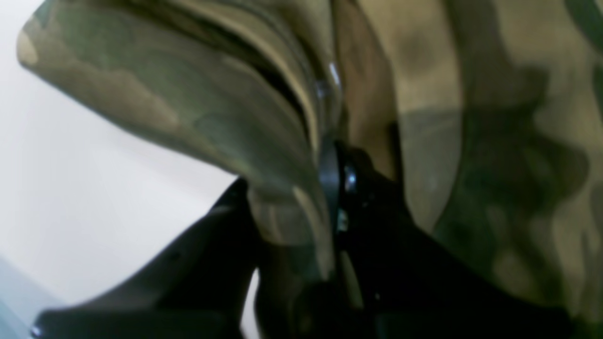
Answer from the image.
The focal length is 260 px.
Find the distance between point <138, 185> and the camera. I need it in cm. 16.0 cm
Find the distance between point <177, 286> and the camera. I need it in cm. 5.2 cm
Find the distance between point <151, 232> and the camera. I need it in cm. 17.2 cm
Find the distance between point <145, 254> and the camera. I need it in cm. 18.2 cm
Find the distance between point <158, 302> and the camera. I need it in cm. 4.8 cm
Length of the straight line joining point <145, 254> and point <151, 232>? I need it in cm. 2.3 cm
